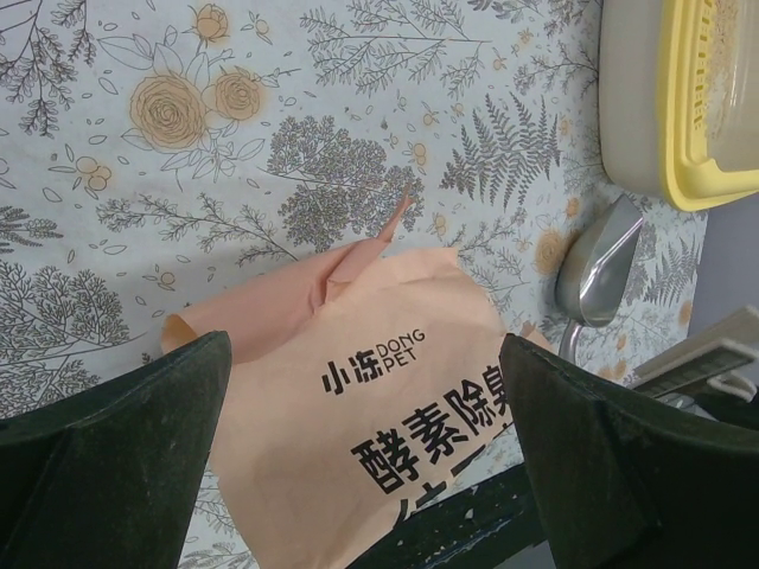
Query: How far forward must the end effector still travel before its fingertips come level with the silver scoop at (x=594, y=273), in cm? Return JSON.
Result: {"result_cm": 22.3}
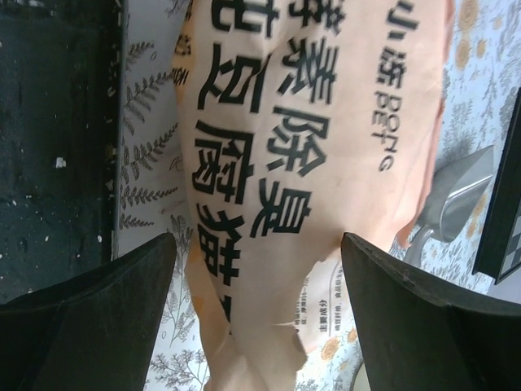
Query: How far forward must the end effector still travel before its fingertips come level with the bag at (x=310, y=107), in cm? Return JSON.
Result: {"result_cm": 2.5}
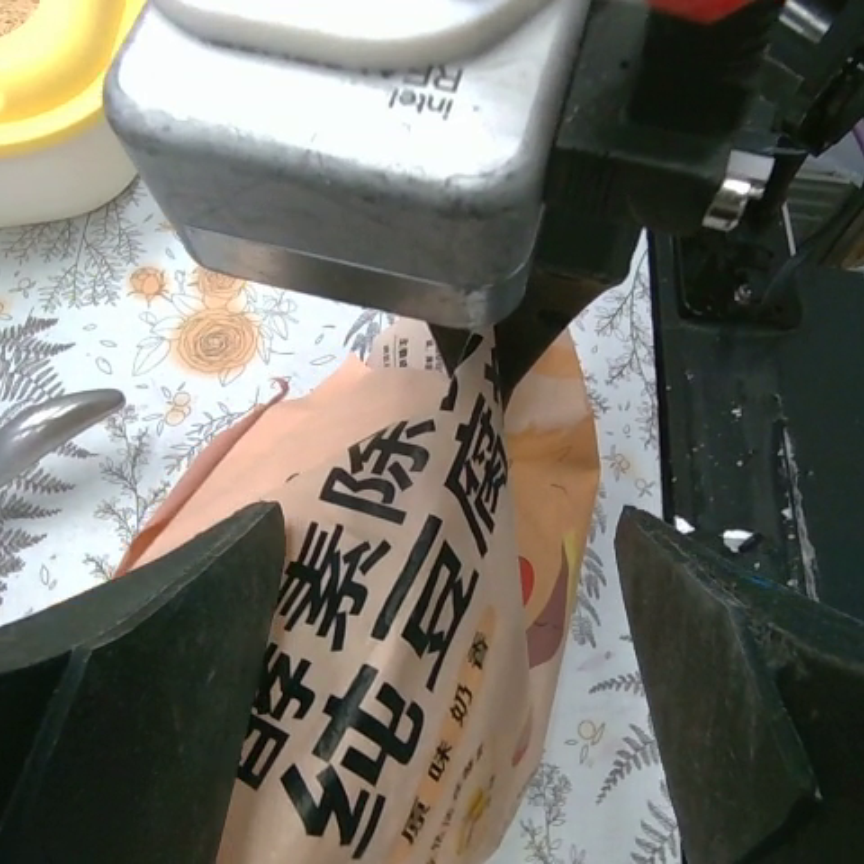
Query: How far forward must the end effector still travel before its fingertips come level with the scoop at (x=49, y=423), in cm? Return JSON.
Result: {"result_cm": 10.9}
